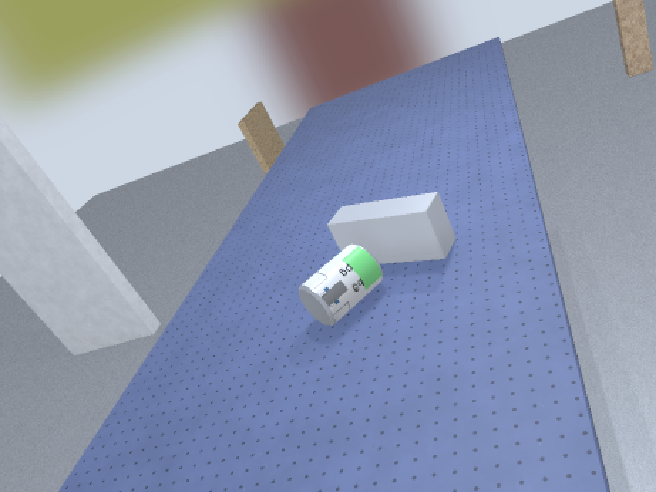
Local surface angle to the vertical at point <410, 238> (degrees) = 0 deg
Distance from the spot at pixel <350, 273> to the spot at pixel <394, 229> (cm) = 10.4 centimetres
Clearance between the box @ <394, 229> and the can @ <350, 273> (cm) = 3.1 centimetres
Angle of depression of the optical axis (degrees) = 25 deg
